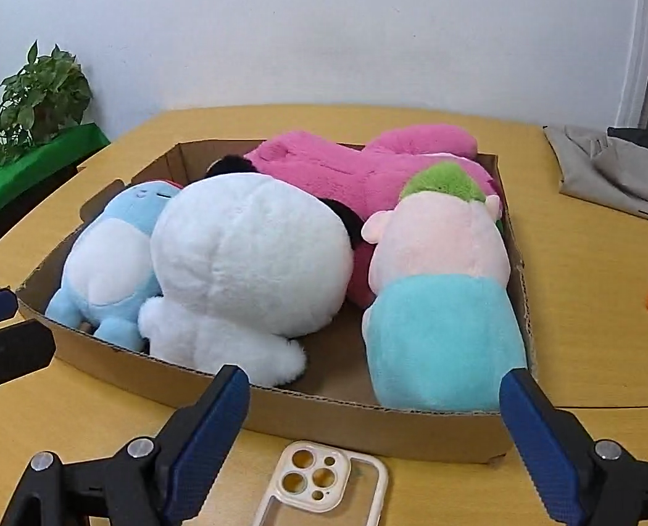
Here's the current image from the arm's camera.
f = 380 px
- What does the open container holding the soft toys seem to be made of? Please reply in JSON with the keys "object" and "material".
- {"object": "open container", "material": "cardboard"}
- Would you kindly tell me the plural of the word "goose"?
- It's "geese".
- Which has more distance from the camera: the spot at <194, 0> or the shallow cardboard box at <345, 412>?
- the spot at <194, 0>
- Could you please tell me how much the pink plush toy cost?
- I'm sorry, but the photo doesn't show what the pink plush toy cost.
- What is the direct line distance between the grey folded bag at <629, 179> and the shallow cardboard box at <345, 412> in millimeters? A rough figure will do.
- 618 millimeters
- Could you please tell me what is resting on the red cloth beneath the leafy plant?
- The cloth near the leafy plant is actually green, not red, and the plant appears to be resting on it.
